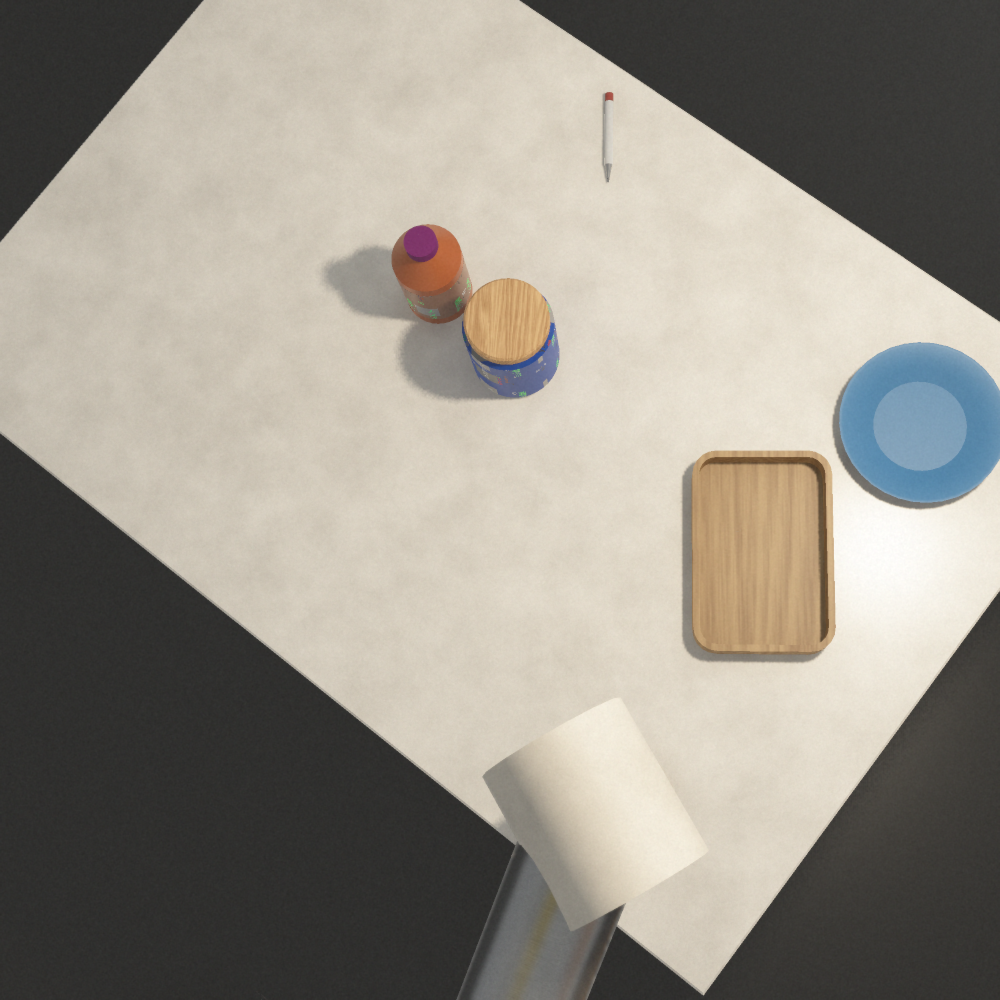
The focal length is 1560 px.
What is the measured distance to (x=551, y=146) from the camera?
1551mm

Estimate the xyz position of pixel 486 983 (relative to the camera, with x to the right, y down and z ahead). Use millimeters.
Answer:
(-9, 312, 1002)

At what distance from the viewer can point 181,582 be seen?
247.6 centimetres

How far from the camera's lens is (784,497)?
1458mm

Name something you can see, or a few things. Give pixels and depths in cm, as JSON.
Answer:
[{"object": "plate", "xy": [922, 422], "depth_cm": 146.0}, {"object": "jar", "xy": [511, 337], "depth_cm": 139.0}]

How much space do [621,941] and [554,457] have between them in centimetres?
108.4

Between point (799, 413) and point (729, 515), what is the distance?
120 millimetres

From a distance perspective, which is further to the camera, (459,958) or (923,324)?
(459,958)

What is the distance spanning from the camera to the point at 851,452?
1.44m

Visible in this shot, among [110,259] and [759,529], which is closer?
[759,529]

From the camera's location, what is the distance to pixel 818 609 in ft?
4.71

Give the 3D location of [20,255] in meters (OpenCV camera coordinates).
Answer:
(-0.486, -0.248, 1.578)

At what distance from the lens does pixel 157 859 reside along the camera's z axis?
239.3 centimetres

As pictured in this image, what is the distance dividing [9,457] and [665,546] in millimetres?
1448

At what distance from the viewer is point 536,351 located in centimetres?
139.5

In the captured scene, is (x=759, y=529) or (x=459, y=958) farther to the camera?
(x=459, y=958)

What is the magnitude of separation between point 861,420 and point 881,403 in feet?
0.09

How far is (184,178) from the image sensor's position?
1.58m
